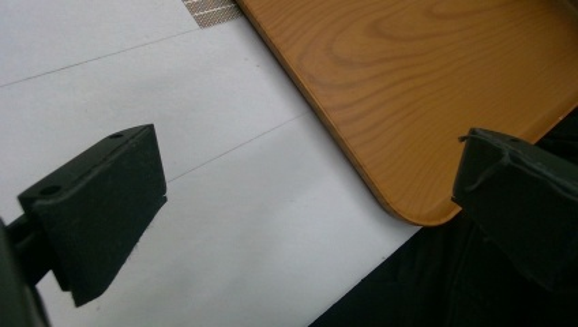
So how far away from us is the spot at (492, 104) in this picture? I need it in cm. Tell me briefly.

In this image, the depth of the spot at (492, 104) is roughly 25.1 cm.

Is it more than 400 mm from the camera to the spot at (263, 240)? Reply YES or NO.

NO

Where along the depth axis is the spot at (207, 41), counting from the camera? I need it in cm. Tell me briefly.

The spot at (207, 41) lies at roughly 20.8 cm from the camera.

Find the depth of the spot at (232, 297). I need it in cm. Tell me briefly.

The distance from the camera to the spot at (232, 297) is 15.2 cm.

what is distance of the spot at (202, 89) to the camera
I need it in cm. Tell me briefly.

The distance from the camera to the spot at (202, 89) is 19.3 cm.

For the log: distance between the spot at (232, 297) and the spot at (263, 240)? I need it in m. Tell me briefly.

distance from the spot at (232, 297) to the spot at (263, 240) is roughly 0.033 m

